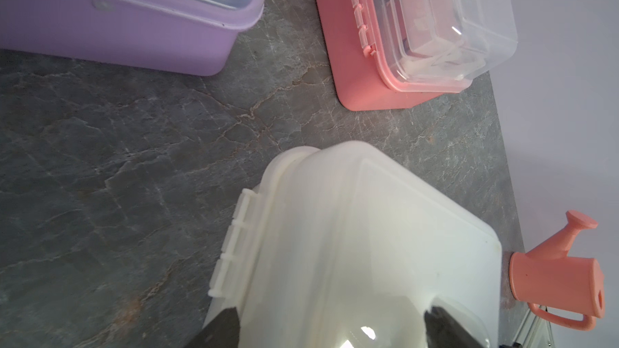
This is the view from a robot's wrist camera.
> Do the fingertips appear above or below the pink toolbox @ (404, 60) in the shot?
below
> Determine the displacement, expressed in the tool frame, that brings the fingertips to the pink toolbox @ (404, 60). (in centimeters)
right: 6.5 centimeters, then up: 9.2 centimeters, then forward: 15.6 centimeters
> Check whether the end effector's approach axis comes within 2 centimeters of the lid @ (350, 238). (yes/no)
no
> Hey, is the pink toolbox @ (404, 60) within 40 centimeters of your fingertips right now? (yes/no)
yes
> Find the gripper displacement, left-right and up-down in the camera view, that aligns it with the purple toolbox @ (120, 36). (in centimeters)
left: 10.9 centimeters, then up: 10.2 centimeters
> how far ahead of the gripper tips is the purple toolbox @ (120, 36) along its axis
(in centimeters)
about 8.1 centimeters
